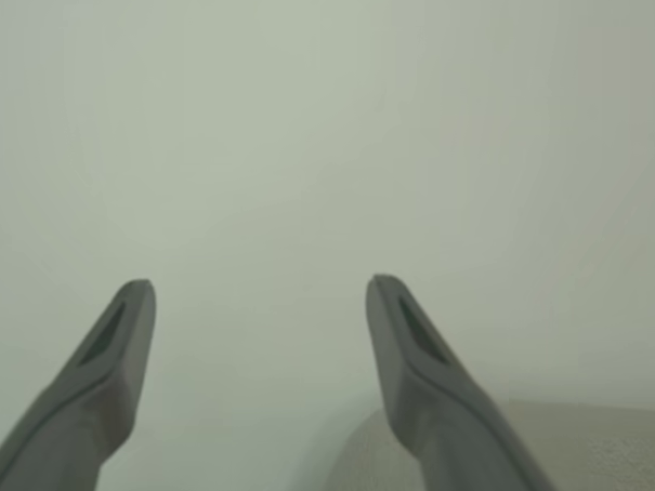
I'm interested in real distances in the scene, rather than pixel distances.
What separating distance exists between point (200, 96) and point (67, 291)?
256 millimetres

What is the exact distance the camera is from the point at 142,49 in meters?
0.45

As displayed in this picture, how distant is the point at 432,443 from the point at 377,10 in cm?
42.8

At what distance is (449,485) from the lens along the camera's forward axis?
0.244 feet

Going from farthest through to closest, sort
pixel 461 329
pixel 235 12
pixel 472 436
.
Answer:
pixel 461 329 > pixel 235 12 > pixel 472 436

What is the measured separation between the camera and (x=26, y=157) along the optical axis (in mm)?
487

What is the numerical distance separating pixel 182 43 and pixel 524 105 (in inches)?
11.43

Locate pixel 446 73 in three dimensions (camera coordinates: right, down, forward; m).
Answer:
(0.096, -0.141, 0.469)

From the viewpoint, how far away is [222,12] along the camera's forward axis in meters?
0.45

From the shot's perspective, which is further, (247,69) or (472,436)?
(247,69)

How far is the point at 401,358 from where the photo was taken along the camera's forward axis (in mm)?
90

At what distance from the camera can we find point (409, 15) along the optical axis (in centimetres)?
45.2

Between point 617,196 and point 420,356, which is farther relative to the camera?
point 617,196

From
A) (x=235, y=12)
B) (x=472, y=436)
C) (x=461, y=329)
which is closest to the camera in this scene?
(x=472, y=436)

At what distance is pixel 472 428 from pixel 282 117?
429 millimetres

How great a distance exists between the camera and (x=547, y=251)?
52.9 centimetres

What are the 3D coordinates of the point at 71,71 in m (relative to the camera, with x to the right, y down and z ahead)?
(-0.228, -0.158, 0.458)

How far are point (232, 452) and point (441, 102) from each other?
44.6 cm

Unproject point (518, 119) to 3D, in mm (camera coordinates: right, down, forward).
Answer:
(157, -104, 485)

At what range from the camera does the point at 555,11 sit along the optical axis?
1.490 ft

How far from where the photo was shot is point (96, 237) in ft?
1.70

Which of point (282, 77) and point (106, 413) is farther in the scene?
point (282, 77)

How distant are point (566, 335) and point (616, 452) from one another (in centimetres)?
13.3
